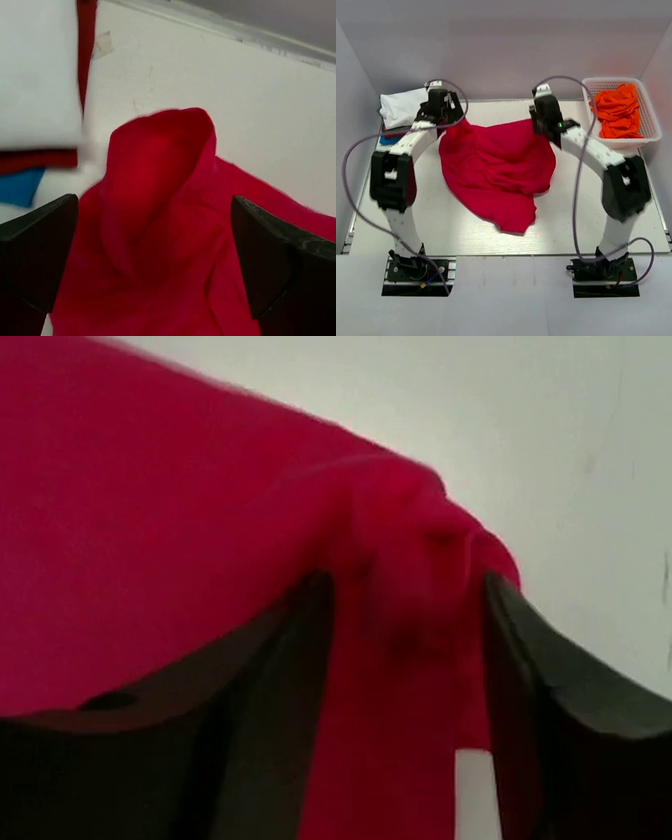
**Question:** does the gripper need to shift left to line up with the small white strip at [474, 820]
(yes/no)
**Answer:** No.

